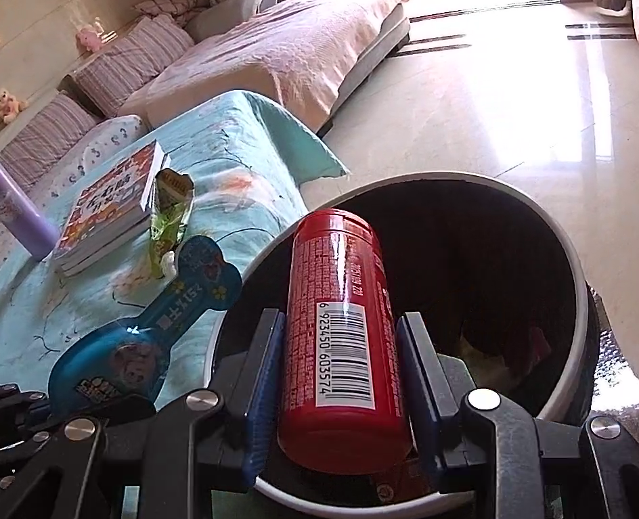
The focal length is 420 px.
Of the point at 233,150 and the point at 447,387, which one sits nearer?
the point at 447,387

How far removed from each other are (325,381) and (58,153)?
2.308 meters

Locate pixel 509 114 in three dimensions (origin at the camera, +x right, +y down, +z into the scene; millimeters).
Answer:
(576, -431, 1115)

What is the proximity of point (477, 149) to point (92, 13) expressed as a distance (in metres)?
2.608

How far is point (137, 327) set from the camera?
15.8 centimetres

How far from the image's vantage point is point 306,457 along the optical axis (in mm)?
98

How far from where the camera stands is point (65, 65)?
210.0cm

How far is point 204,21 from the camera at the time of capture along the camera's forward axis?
2.208m

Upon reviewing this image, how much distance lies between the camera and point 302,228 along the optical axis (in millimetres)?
153

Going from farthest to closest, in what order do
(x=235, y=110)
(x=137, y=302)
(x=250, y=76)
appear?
(x=250, y=76) → (x=235, y=110) → (x=137, y=302)

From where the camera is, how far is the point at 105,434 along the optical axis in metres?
0.074

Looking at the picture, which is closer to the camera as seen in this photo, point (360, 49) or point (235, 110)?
point (235, 110)

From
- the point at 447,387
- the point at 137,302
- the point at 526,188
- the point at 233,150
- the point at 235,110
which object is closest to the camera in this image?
the point at 447,387

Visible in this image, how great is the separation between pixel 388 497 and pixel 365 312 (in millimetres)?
166

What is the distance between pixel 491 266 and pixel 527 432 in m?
0.201

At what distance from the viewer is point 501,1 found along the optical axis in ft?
5.713

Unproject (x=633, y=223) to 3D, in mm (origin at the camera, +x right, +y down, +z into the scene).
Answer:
(636, -55, 671)

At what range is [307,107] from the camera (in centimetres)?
130.1

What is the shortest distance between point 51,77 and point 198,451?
111.55 inches

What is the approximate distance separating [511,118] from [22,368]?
4.217 ft

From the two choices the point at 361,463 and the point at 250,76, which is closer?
the point at 361,463

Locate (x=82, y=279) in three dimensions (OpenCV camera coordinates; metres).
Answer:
(-0.283, 0.031, 0.441)

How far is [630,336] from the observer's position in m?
0.544
